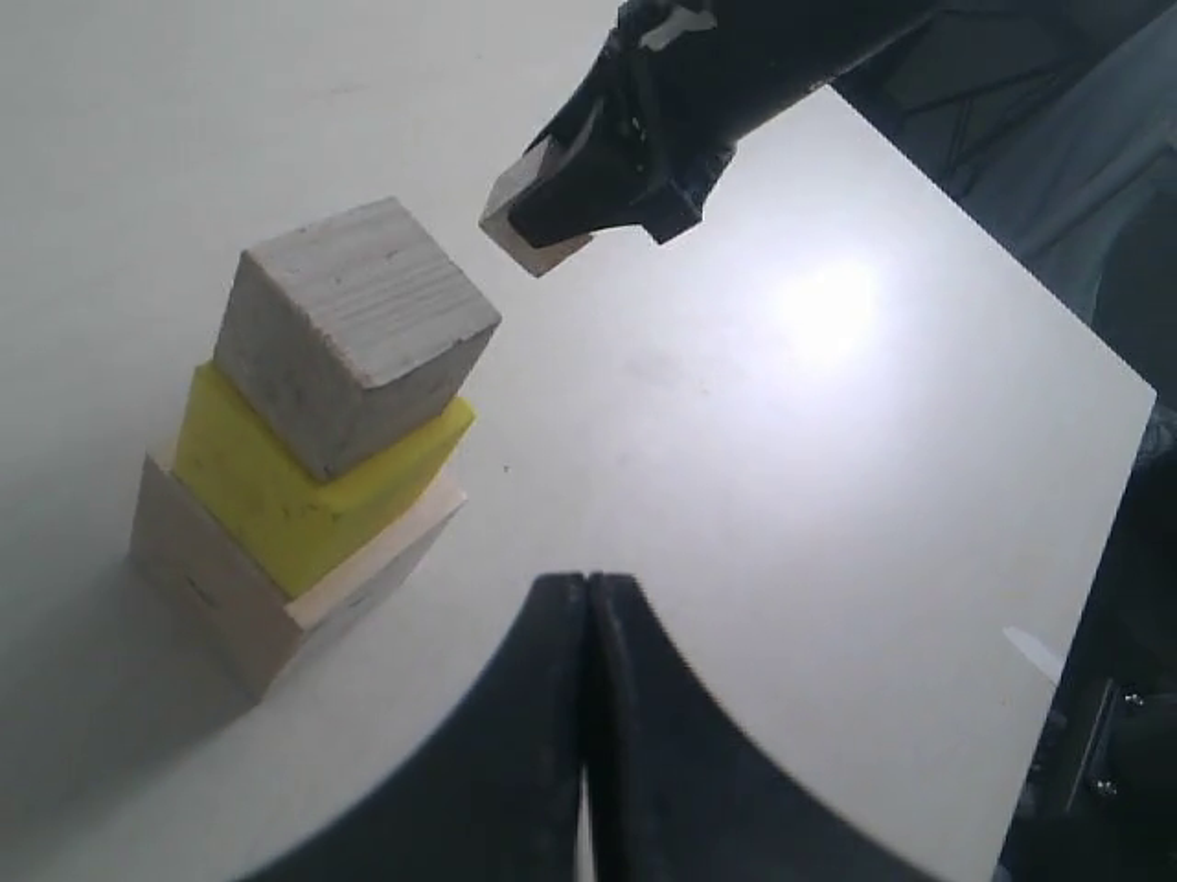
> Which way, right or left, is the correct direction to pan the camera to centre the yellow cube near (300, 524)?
Left
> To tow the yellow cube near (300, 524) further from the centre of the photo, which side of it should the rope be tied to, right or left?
Left
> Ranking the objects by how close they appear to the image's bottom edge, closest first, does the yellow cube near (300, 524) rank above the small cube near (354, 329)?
Yes
